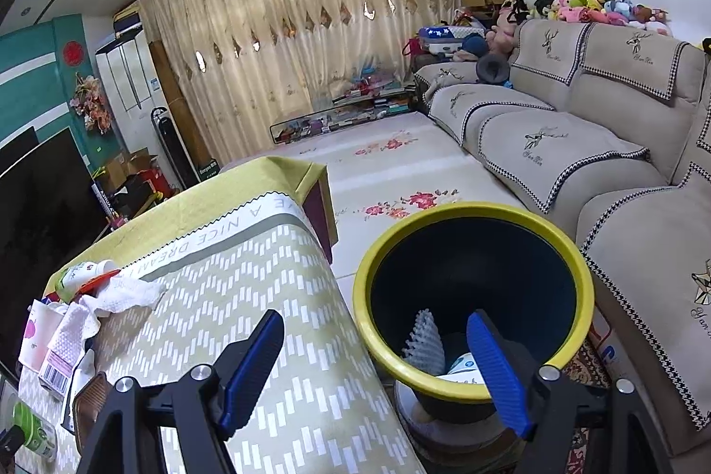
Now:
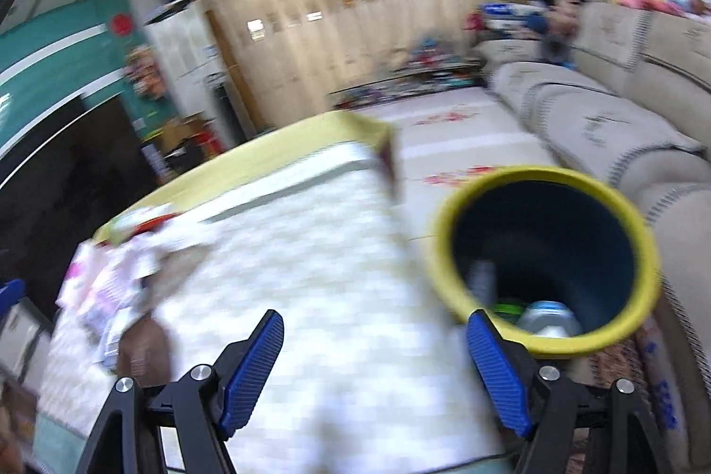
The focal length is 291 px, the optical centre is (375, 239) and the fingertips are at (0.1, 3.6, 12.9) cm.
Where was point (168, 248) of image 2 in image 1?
[111, 309]
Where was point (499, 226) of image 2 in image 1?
[429, 265]
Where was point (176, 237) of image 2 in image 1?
[118, 296]
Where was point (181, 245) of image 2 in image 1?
[123, 305]
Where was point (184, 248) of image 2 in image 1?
[126, 309]
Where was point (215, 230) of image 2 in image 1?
[152, 289]
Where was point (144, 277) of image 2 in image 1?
[89, 338]
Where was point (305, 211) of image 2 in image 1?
[233, 270]
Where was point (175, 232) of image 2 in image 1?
[117, 292]
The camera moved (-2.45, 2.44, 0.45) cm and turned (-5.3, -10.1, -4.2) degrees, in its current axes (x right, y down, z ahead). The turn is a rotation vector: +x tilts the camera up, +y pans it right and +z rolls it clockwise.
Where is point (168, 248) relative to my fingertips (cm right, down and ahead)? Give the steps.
Same point in image 1: (111, 309)
Lens distortion: too large to triangulate
Depth ≈ 23.4 cm
Right of the camera ≈ -20.4 cm
Down from the camera ≈ 0.9 cm
Offset = (right, down, depth) − fingertips = (-20.4, 0.9, 23.4) − (0.1, 3.6, 12.9) = (-20.5, -2.7, 10.5) cm
Would closing now pinch that exact spot? no
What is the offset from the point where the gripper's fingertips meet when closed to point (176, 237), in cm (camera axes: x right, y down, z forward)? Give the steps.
Same point in image 1: (118, 296)
Lens distortion: too large to triangulate
Depth ≈ 25.1 cm
Right of the camera ≈ -20.6 cm
Down from the camera ≈ -0.3 cm
Offset = (right, down, depth) − fingertips = (-20.6, -0.3, 25.1) − (0.1, 3.6, 12.9) = (-20.7, -3.9, 12.2) cm
Would closing now pinch that exact spot? no
